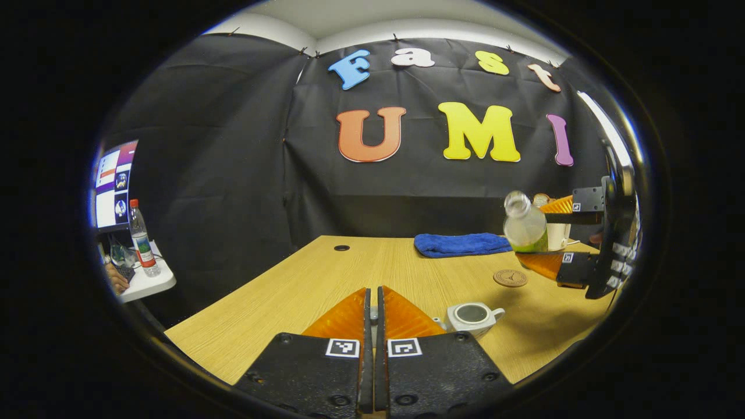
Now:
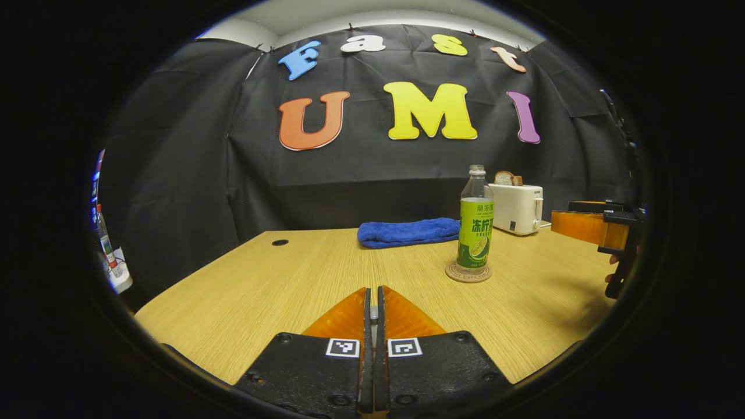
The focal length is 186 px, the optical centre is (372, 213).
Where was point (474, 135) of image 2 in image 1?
[517, 158]
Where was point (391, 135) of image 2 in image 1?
[446, 154]
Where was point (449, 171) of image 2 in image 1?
[495, 191]
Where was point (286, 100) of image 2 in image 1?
[342, 110]
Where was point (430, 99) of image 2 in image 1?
[481, 121]
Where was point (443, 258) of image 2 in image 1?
[491, 268]
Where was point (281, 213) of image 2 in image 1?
[338, 220]
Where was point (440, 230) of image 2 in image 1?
[487, 244]
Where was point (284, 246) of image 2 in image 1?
[346, 251]
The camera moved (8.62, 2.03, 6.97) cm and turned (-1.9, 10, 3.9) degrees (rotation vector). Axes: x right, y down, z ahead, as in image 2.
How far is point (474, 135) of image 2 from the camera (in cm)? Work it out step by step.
In image 1: (517, 158)
Lens distortion: too large to triangulate
Depth ≈ 55.9 cm
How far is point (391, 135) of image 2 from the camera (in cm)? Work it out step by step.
In image 1: (446, 154)
Lens distortion: too large to triangulate
Depth ≈ 61.4 cm
